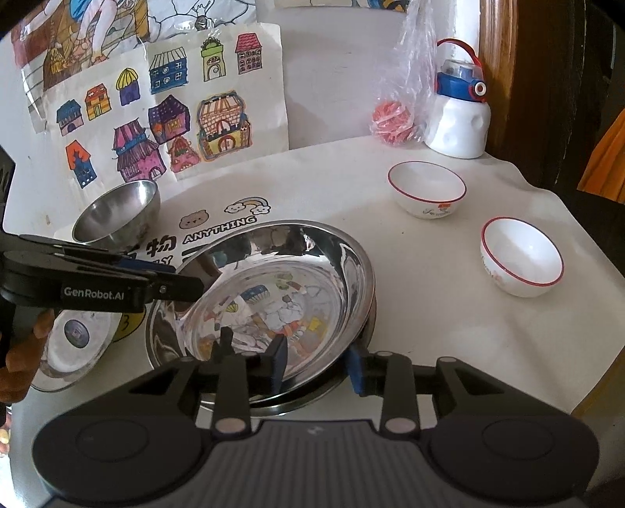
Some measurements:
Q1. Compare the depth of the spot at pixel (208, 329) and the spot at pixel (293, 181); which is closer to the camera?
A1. the spot at pixel (208, 329)

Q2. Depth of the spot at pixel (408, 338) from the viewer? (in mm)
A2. 206 mm

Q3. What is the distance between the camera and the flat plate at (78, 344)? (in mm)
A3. 213 mm

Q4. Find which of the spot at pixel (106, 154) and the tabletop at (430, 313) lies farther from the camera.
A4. the spot at pixel (106, 154)

